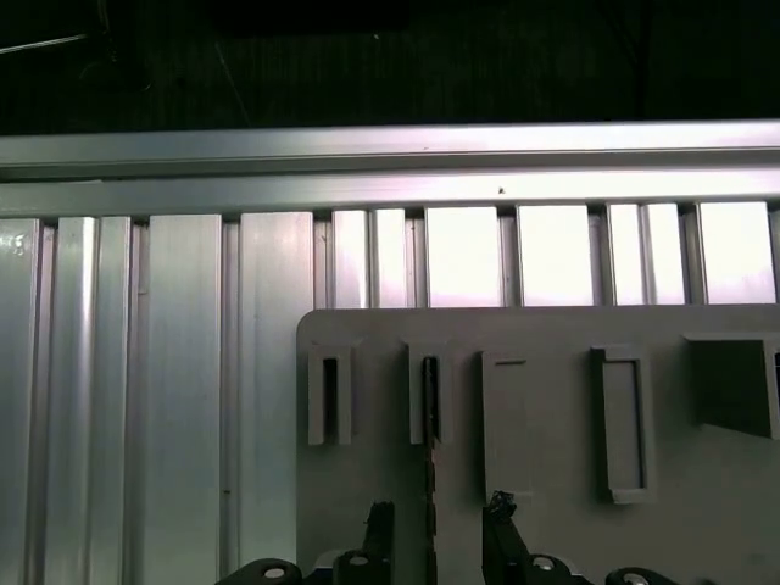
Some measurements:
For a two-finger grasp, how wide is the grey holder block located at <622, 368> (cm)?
About 2.0cm.
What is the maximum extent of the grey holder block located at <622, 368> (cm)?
6.0cm.
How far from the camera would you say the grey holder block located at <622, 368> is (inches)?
About 7.3in.
